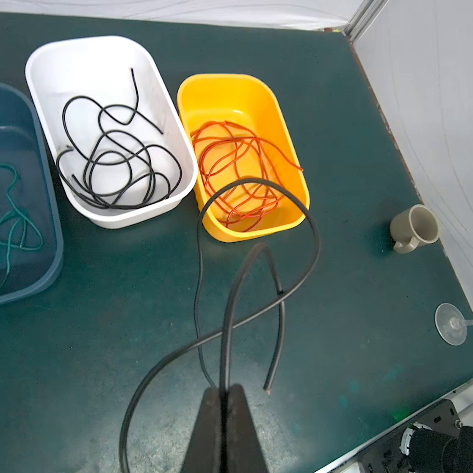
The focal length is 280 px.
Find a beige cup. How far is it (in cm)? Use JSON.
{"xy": [417, 227], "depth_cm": 51.0}
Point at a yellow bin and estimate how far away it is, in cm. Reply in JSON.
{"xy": [271, 102], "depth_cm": 45.9}
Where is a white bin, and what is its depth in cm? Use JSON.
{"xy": [99, 48], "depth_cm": 39.7}
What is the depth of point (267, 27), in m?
0.616
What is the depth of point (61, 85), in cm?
40.3
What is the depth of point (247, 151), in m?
0.487
